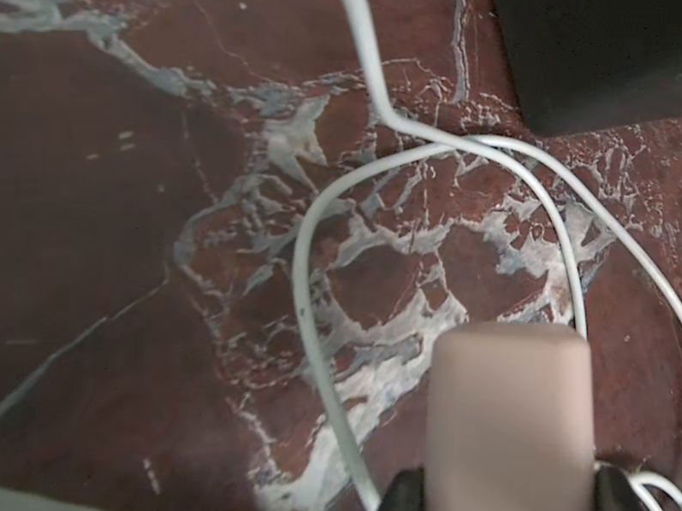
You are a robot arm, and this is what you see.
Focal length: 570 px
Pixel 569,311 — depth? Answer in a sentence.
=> The camera is 0.193 metres from pixel 569,311.
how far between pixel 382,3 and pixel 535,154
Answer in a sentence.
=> That's roughly 0.071 metres.
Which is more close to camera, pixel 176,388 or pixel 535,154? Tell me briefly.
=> Looks like pixel 176,388.
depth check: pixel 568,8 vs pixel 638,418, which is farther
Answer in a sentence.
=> Pixel 638,418 is the farther one.
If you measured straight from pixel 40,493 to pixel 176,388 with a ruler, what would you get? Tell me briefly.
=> Best guess: 0.029 metres.
